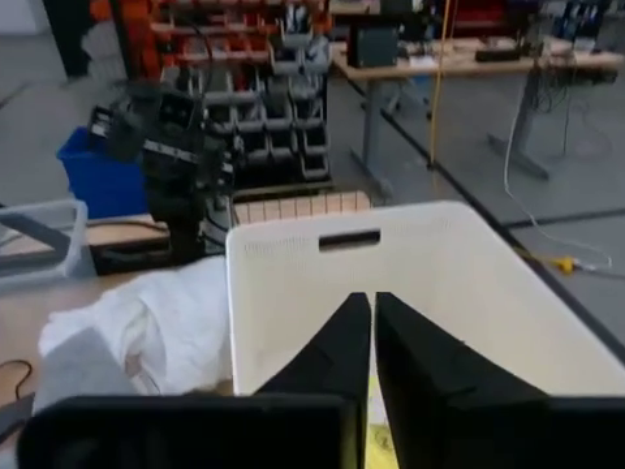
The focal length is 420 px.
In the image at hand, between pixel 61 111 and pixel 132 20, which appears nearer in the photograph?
pixel 132 20

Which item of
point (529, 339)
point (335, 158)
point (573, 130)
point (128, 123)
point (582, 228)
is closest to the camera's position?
point (529, 339)

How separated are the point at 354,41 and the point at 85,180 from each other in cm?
153.8

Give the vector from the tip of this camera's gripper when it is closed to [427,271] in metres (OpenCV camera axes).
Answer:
(0.143, 0.031, 0.460)

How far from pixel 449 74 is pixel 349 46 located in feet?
1.875

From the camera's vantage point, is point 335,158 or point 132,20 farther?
point 335,158

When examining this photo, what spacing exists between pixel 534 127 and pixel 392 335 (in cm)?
417.4

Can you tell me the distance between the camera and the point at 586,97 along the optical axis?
4.365 metres

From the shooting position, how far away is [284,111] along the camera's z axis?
2.413 metres

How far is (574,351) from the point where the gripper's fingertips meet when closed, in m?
0.342

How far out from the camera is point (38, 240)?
26.72 inches

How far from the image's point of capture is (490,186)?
275.8cm

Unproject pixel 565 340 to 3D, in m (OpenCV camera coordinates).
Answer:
(0.229, 0.096, 0.370)

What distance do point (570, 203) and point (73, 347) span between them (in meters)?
2.850

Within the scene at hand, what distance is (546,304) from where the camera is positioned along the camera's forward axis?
0.392 m

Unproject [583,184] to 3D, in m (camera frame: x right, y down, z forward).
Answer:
(1.862, -0.343, 2.807)

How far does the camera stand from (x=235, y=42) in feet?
7.214

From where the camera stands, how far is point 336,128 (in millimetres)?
3507

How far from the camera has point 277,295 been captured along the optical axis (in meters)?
0.536

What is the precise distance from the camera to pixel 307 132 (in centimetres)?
246.3

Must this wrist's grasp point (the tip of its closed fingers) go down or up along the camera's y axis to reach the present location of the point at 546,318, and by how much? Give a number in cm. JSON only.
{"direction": "down", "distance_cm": 6.1}

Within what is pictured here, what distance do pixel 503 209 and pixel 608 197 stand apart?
0.789 m

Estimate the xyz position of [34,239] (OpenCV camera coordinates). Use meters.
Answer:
(-0.438, 0.007, 0.676)

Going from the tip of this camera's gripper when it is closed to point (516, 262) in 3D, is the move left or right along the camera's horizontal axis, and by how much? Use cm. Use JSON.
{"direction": "right", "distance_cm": 20.0}

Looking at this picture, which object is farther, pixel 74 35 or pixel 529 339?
pixel 74 35

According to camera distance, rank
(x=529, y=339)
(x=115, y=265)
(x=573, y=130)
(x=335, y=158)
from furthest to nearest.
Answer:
(x=573, y=130), (x=335, y=158), (x=115, y=265), (x=529, y=339)

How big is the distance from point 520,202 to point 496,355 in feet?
7.970
